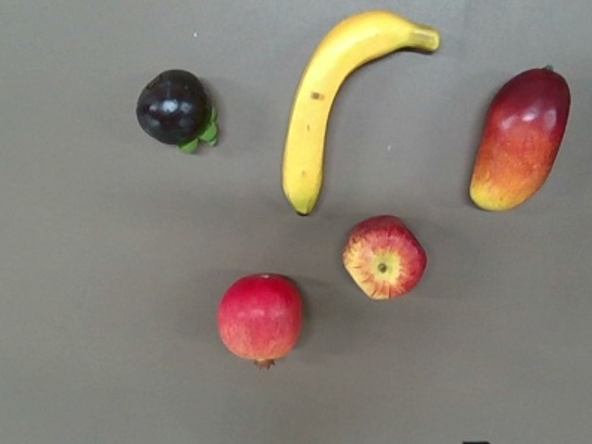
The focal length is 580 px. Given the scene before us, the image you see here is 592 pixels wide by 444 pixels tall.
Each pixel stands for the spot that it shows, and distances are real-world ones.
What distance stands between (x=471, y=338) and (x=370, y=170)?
0.625 ft

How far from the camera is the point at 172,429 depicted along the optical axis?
61.2 centimetres

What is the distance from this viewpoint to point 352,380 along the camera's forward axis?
22.46 inches

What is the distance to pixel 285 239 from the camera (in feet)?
1.78

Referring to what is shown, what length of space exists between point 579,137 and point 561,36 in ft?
0.28

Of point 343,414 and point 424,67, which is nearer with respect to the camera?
point 424,67

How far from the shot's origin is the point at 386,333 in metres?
0.55

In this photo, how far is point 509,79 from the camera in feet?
1.58

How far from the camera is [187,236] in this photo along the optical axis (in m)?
0.56

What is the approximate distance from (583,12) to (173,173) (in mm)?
379

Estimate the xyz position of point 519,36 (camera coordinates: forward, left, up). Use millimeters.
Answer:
(473, -186, 155)

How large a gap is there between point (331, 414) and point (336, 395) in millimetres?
23

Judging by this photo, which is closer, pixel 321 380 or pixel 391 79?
pixel 391 79

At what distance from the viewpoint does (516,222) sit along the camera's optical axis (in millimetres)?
511

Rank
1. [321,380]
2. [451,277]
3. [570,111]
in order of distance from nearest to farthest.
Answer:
[570,111] < [451,277] < [321,380]

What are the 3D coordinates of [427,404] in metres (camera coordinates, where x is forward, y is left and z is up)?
(0.567, -0.132, -0.183)

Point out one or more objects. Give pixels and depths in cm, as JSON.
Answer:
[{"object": "apple", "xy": [383, 258], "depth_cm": 47.6}, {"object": "mango", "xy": [518, 139], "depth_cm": 44.1}, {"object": "plain red fruit", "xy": [261, 318], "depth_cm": 49.7}, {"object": "banana", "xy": [327, 106], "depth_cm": 47.6}, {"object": "dark plum-like fruit", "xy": [175, 108], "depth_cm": 47.4}]

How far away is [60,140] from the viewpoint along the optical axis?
0.55 m
